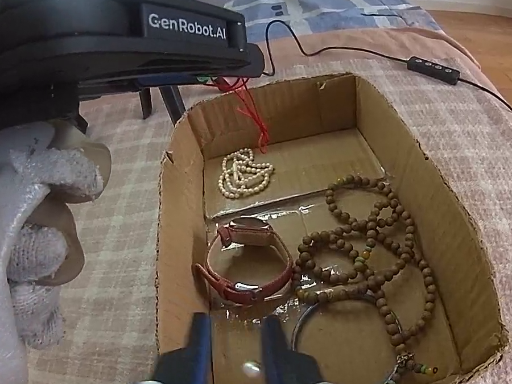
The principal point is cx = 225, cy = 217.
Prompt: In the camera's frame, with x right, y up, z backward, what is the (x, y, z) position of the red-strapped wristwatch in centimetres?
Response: (1.2, 0.1, -24.1)

